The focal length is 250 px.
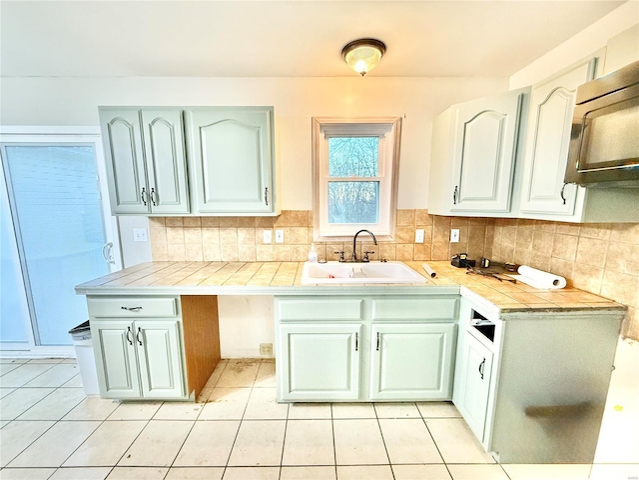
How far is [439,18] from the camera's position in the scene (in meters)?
1.33

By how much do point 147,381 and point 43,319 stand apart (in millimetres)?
1523

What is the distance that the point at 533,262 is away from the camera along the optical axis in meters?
1.75

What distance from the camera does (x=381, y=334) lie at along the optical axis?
5.23 ft

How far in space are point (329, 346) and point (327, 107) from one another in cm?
178

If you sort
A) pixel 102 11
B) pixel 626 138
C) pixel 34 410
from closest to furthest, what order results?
pixel 626 138, pixel 102 11, pixel 34 410

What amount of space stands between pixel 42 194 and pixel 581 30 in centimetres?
402

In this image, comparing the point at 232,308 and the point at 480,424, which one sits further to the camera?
the point at 232,308

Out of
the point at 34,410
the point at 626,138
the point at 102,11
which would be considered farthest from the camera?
the point at 34,410

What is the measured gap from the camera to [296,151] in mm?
2029

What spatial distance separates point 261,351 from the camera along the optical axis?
7.45ft

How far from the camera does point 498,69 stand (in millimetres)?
1862

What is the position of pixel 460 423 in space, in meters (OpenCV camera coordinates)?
(0.90, 1.17, 1.60)

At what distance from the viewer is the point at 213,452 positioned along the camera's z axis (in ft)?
4.65

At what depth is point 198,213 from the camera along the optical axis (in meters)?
1.84

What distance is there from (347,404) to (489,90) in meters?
2.62

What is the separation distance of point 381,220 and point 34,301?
10.5ft

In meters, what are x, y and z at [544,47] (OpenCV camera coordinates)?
(1.44, -1.23, 1.60)

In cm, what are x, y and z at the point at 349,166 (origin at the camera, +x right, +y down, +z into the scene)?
(25, -61, 209)

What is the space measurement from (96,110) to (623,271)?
11.8ft

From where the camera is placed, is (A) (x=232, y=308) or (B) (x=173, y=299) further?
(A) (x=232, y=308)

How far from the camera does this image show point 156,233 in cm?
211

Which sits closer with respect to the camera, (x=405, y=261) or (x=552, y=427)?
(x=552, y=427)
